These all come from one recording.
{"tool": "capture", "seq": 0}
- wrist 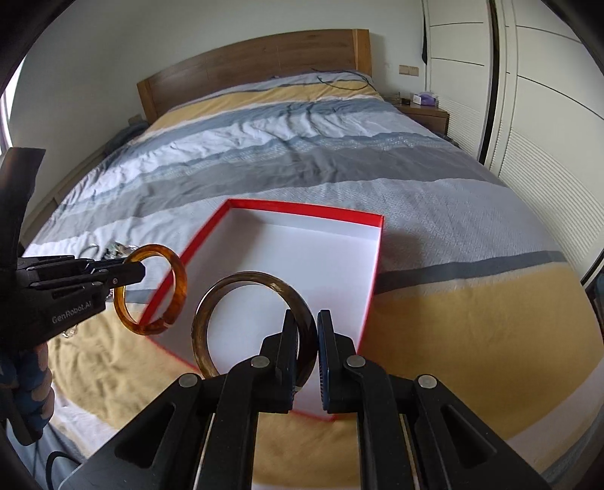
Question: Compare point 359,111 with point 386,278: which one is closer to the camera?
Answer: point 386,278

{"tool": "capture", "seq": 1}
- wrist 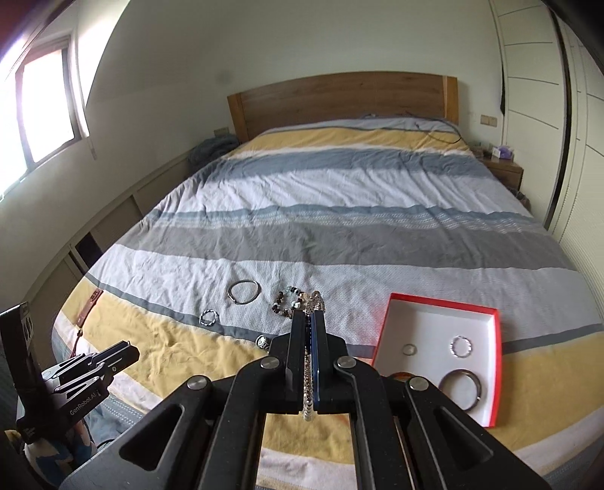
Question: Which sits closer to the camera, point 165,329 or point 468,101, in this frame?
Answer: point 165,329

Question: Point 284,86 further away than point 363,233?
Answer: yes

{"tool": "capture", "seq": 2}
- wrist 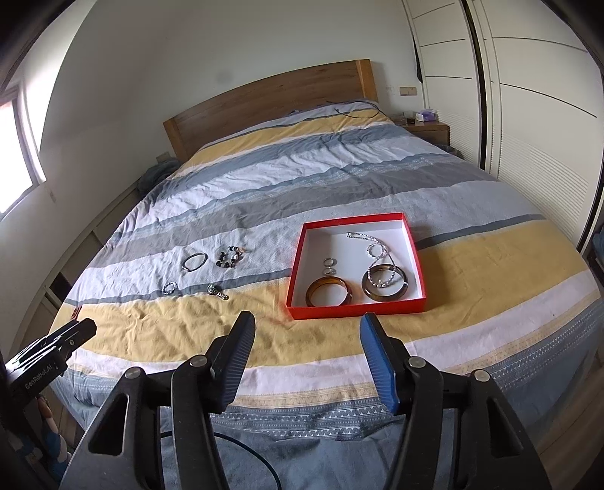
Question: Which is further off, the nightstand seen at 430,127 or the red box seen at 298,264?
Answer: nightstand

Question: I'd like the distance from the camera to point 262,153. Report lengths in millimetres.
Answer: 1176

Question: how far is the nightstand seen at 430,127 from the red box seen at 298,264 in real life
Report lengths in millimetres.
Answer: 1728

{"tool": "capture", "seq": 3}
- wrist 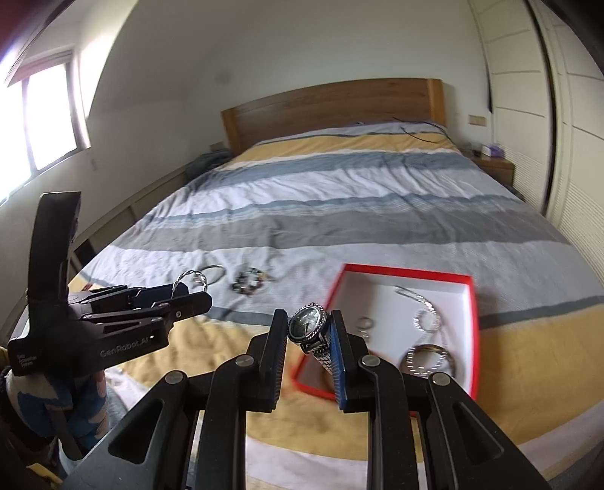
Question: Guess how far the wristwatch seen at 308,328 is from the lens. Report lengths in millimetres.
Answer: 110

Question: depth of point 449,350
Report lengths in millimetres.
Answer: 240

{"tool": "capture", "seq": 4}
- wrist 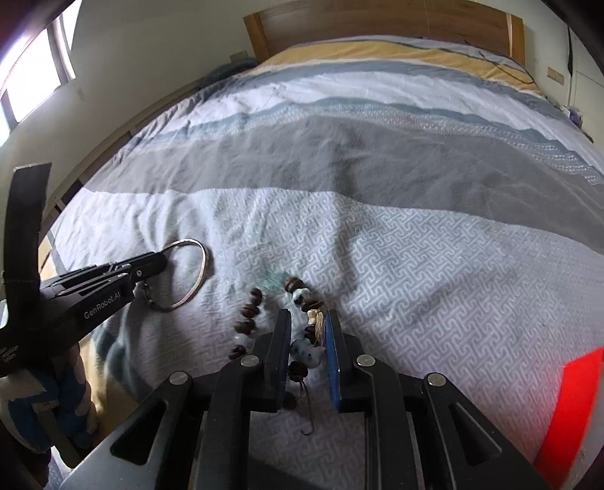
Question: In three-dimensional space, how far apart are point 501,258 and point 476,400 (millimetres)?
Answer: 89

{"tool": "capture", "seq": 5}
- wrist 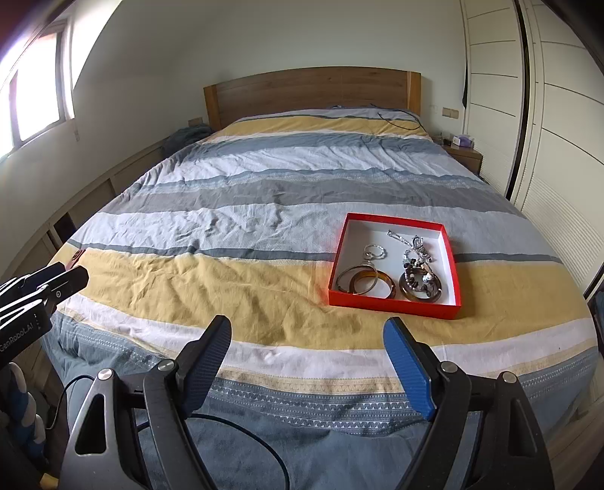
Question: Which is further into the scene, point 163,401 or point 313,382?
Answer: point 313,382

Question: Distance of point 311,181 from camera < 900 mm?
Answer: yes

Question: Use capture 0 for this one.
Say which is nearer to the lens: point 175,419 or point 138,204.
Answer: point 175,419

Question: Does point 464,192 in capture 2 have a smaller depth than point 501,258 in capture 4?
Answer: no

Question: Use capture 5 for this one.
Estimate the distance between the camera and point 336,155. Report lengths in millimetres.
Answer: 888

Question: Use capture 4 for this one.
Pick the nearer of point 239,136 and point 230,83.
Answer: point 239,136

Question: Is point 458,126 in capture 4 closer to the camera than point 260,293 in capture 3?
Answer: yes

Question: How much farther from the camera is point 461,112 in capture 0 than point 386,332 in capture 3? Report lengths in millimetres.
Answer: 747

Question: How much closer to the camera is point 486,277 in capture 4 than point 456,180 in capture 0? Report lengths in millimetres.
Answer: 225

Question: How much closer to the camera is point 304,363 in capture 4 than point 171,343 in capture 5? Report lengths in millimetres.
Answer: 186

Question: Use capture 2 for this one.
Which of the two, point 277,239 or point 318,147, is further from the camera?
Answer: point 318,147

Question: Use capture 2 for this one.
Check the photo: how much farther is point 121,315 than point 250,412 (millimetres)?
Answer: 197

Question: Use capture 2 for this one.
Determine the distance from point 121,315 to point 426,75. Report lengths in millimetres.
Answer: 2443

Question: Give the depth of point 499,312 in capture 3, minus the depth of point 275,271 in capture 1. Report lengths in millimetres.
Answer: -260

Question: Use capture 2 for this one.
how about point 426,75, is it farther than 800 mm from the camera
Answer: yes

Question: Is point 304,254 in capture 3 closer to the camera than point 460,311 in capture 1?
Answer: no

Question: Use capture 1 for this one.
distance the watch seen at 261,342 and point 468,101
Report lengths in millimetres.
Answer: 2076

